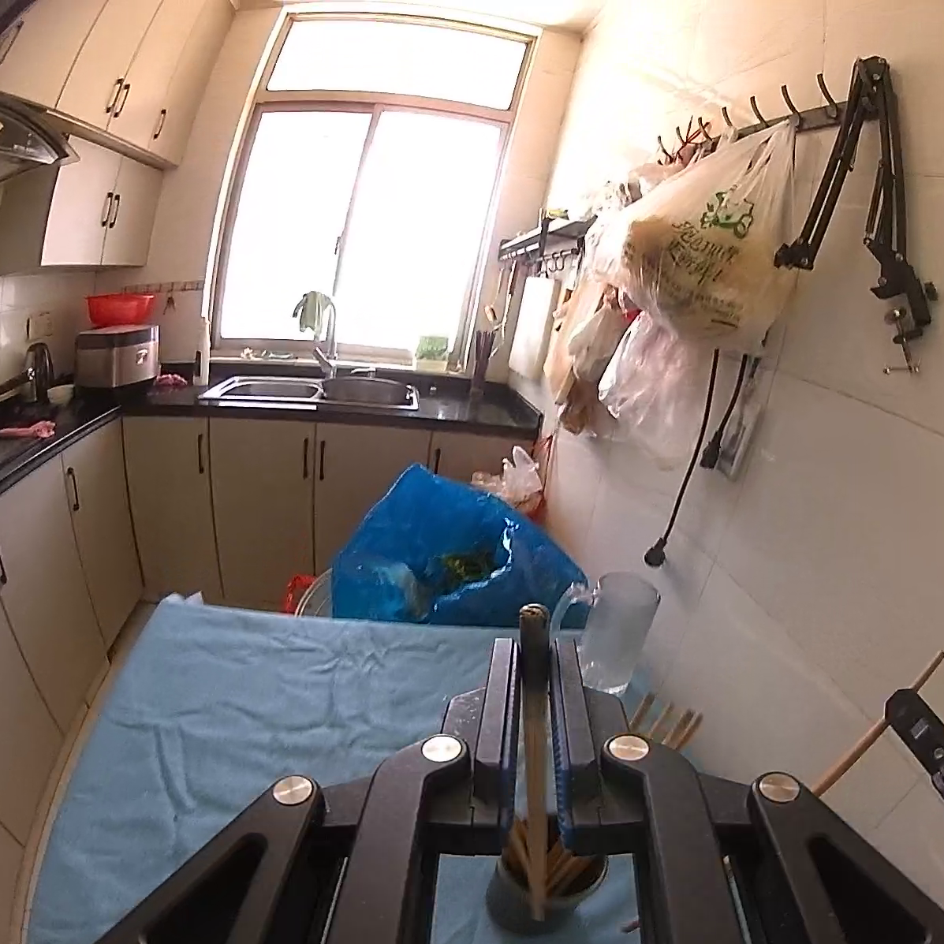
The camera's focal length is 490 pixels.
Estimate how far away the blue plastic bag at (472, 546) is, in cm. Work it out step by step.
Actual size ~ 40.5 cm
Opposite edges: (350, 539), (566, 553)
Size in the image = sqrt((566 - 350)**2 + (553 - 539)**2) = 216 px
Depth = focal length * actual size / size in the image = 490 * 40.5 / 216 = 91.9 cm
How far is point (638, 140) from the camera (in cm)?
93.1
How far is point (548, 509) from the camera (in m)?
1.41
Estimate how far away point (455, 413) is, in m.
1.54
